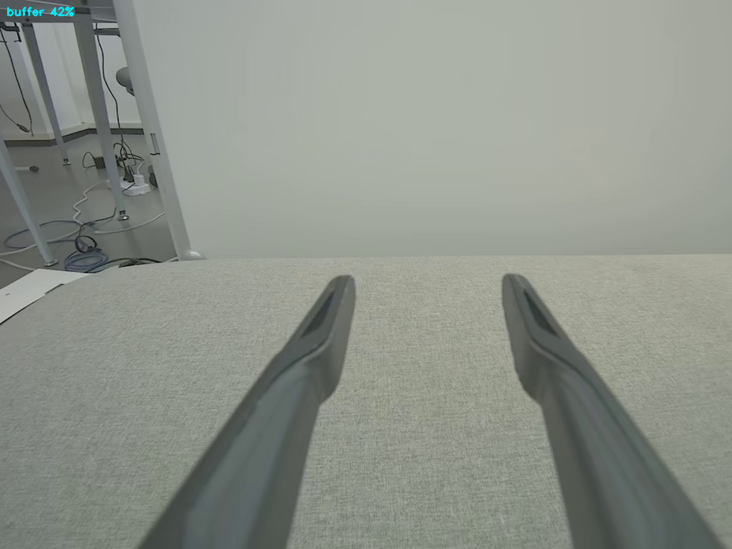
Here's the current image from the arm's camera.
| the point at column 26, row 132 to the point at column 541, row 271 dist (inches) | 128 |
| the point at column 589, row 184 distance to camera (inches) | 25 |
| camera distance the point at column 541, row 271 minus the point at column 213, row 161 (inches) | -9 |
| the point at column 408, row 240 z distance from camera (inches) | 28 |
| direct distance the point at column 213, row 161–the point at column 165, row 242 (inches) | 35 |
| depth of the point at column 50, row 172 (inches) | 84 |
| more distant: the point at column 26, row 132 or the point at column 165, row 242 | point at column 26, row 132 |
